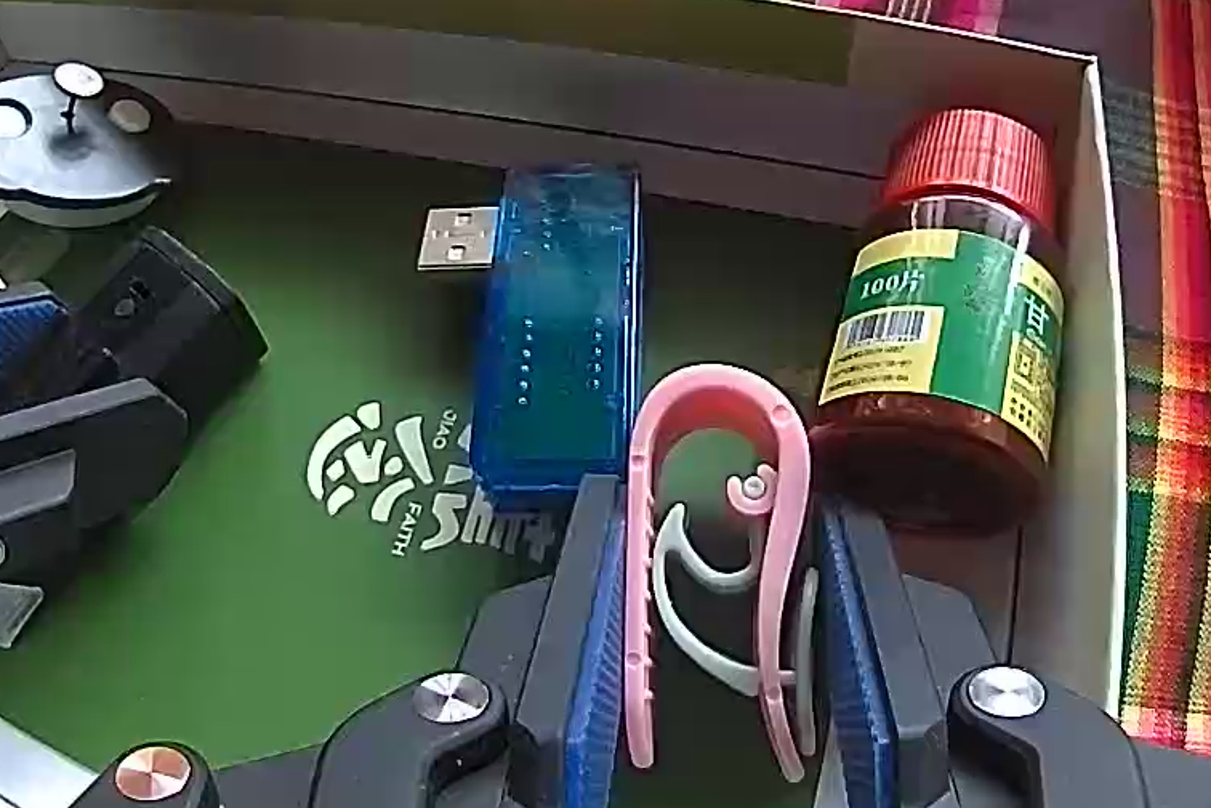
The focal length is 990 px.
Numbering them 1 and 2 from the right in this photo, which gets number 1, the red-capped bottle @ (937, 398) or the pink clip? the red-capped bottle
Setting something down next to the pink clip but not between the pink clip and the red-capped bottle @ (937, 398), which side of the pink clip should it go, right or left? left
